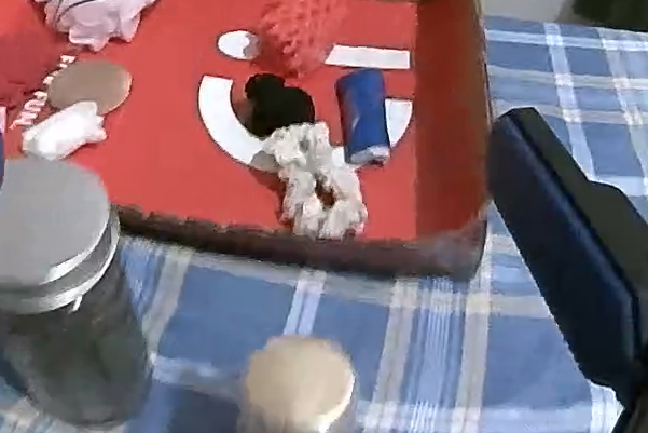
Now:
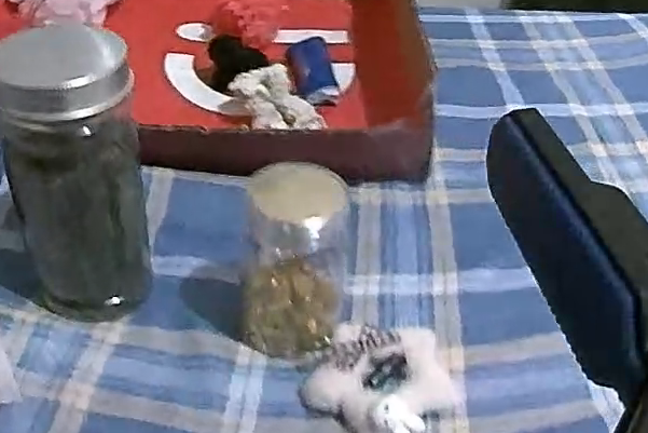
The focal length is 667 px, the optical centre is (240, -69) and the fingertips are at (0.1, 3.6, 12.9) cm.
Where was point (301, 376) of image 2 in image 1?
out of view
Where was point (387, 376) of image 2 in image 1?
out of view
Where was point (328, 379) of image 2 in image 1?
out of view
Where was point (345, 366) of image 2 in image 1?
out of view
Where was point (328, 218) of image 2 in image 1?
[337, 412]
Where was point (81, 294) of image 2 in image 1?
[73, 413]
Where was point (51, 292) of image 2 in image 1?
[43, 404]
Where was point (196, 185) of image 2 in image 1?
[213, 274]
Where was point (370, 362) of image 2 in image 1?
out of view
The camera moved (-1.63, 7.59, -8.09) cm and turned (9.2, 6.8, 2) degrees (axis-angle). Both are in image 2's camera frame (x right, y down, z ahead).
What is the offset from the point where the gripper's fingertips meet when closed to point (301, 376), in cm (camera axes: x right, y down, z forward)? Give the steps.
Match in image 1: out of view, so can't triangulate
Estimated depth ≈ 22.9 cm
Right of the camera ≈ 2.5 cm
Down from the camera ≈ 18.3 cm
From the fingertips = (right, down, depth) - fingertips = (2.5, 18.3, 22.9) - (0.1, 3.6, 12.9) = (2.4, 14.7, 10.0) cm
Between the fingers? no
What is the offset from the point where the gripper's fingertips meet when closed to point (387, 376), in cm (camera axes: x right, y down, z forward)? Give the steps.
Match in image 1: out of view, so can't triangulate
Estimated depth ≈ 21.6 cm
Right of the camera ≈ 5.8 cm
Down from the camera ≈ 17.6 cm
From the fingertips = (right, down, depth) - fingertips = (5.8, 17.6, 21.6) - (0.1, 3.6, 12.9) = (5.7, 14.0, 8.7) cm
Between the fingers? no
